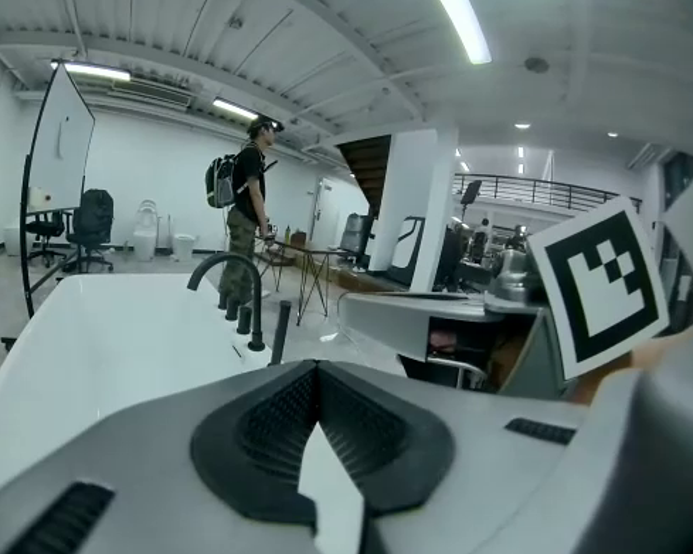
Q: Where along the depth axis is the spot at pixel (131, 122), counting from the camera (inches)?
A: 81.9 in
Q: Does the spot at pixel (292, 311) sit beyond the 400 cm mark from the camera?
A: No
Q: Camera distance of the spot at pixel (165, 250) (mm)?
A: 3316 mm
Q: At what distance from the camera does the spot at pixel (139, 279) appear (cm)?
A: 81.3 cm
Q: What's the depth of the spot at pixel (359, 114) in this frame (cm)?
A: 304.3 cm
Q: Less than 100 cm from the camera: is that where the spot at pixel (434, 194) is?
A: No
